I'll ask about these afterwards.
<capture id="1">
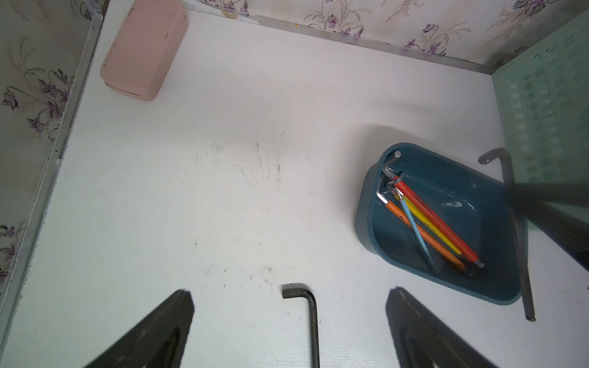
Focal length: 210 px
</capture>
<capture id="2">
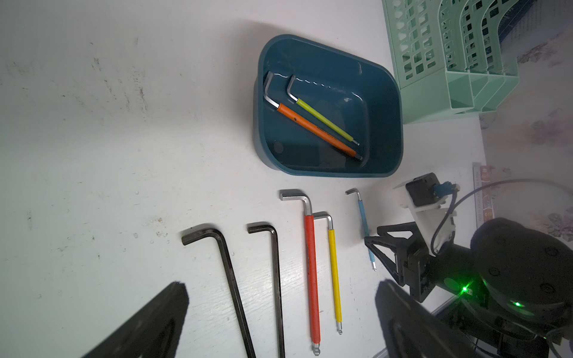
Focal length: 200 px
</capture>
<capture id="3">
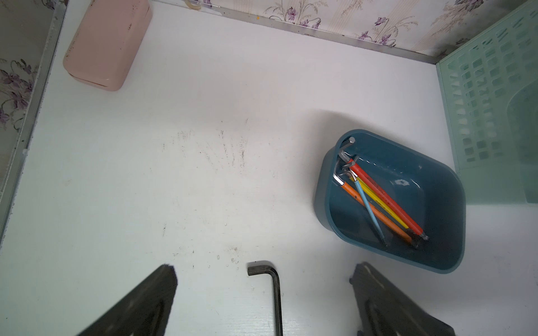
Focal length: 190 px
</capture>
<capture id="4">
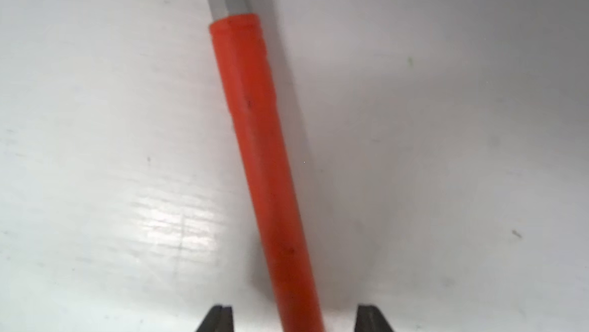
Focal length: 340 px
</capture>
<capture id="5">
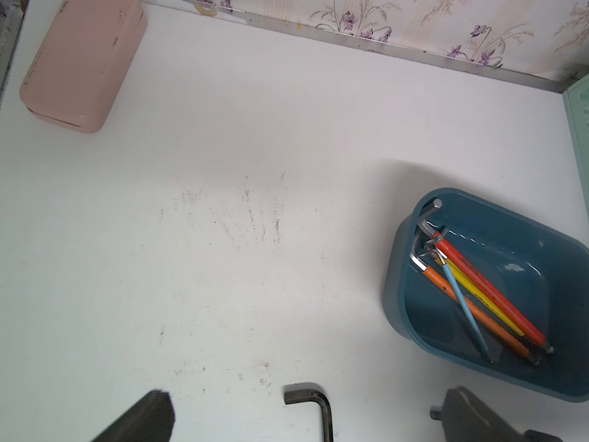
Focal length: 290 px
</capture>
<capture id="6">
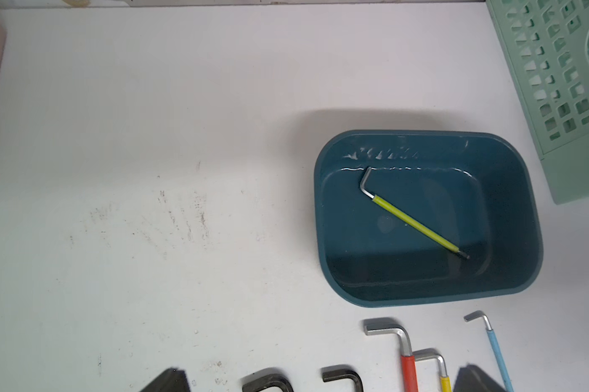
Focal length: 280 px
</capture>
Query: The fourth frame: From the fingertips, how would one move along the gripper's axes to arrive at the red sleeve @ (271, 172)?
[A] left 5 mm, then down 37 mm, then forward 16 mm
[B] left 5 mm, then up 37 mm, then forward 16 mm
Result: [B]
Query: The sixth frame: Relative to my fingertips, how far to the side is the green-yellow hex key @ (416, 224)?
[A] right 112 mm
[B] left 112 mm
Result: [A]
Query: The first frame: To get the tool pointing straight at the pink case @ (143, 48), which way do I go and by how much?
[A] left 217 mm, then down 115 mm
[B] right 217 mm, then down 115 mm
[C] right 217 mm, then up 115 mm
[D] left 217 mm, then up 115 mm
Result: [D]
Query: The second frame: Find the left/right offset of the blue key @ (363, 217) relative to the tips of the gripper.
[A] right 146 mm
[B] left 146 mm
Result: [A]
